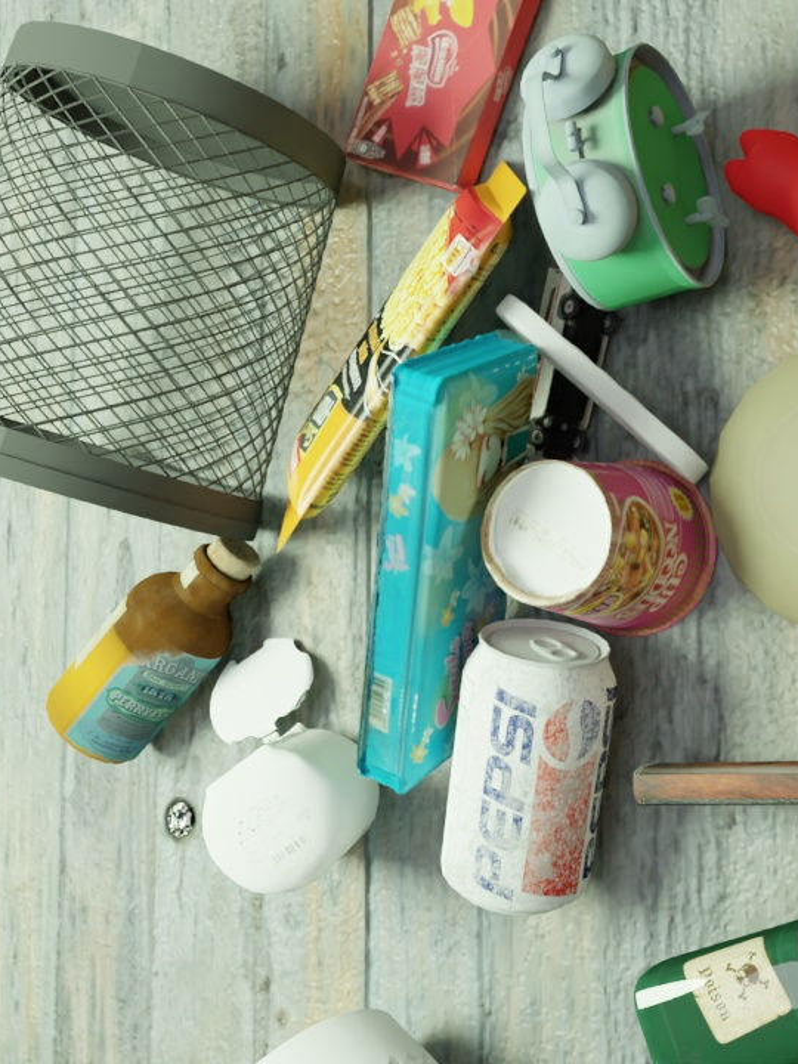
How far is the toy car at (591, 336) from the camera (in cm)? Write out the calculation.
Edges: (558, 269), (547, 458)
Actual span ≈ 10.4 cm
Span in pixels = sqrt((558 - 547)^2 + (458 - 269)^2) = 189 px
Focal length ≈ 1360 px
Depth = focal length * actual span / span in pixels = 1360 * 10.4 / 189 = 74.8 cm
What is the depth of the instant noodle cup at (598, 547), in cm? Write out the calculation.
Edges: (481, 547), (716, 547)
Actual span ≈ 11.9 cm
Span in pixels = 716 - 481 = 235 px
Depth = focal length * actual span / span in pixels = 1360 * 11.9 / 235 = 68.9 cm
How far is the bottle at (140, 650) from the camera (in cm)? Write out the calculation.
Edges: (241, 542), (74, 749)
Actual span ≈ 16.2 cm
Span in pixels = sqrt((241 - 74)^2 + (749 - 542)^2) = 266 px
Depth = focal length * actual span / span in pixels = 1360 * 16.2 / 266 = 82.8 cm
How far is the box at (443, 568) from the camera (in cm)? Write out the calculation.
Edges: (466, 339), (411, 790)
Actual span ≈ 23.1 cm
Span in pixels = sqrt((466 - 411)^2 + (790 - 339)^2) = 454 px
Depth = focal length * actual span / span in pixels = 1360 * 23.1 / 454 = 69.2 cm
